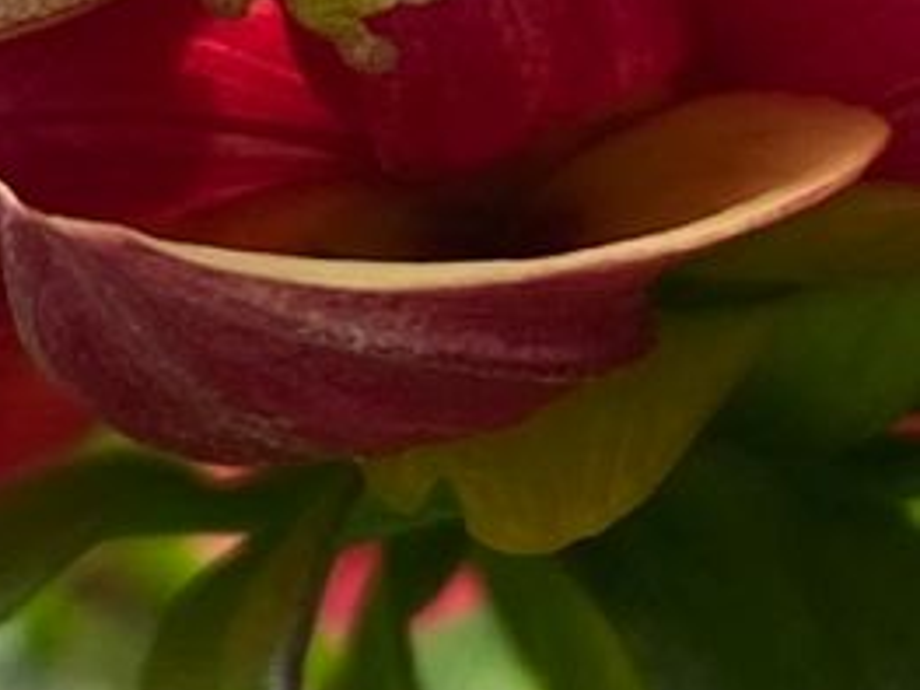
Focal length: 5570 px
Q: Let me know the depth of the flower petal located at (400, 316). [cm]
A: 17.9 cm
